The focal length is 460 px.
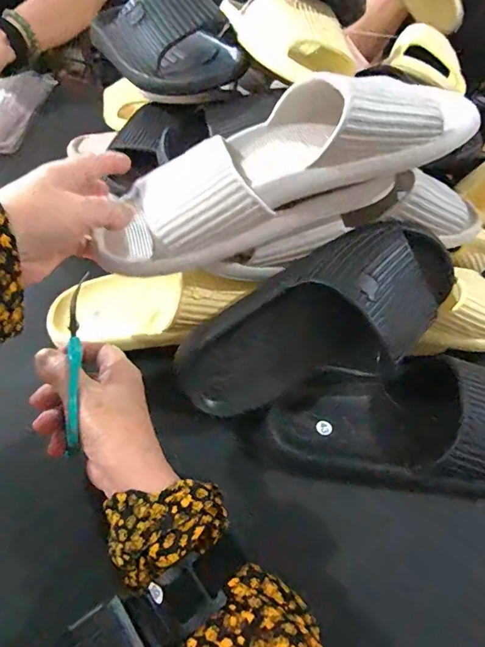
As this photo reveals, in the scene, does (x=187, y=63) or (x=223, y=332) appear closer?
(x=223, y=332)

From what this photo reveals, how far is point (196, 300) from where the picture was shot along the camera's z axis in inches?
16.14

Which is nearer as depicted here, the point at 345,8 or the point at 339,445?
the point at 339,445

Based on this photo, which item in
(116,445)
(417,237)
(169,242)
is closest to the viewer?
(116,445)

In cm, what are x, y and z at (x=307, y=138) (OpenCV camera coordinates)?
(5.7, -16.1, 39.7)

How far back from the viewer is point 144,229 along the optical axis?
13.83 inches

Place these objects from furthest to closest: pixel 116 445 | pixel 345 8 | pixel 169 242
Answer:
pixel 345 8
pixel 169 242
pixel 116 445

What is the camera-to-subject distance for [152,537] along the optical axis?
0.892 ft

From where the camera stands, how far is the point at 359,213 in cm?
40.6

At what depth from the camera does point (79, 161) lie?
1.089 feet

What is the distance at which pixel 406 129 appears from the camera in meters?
0.335

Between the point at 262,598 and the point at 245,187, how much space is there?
0.887ft

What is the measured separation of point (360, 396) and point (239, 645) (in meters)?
0.220

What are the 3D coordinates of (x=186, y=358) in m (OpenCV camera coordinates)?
(-0.046, 0.029, 0.373)

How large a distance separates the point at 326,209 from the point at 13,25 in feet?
2.261

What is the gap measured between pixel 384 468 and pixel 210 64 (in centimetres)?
44.2

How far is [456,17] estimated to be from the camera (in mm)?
871

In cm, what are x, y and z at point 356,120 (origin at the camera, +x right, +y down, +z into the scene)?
(7.9, -14.0, 31.5)

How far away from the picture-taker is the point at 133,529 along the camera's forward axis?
0.282 meters

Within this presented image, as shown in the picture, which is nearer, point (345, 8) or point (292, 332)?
point (292, 332)

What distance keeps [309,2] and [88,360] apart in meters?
0.409

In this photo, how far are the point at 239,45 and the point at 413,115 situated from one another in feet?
0.785

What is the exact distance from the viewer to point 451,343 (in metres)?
0.450
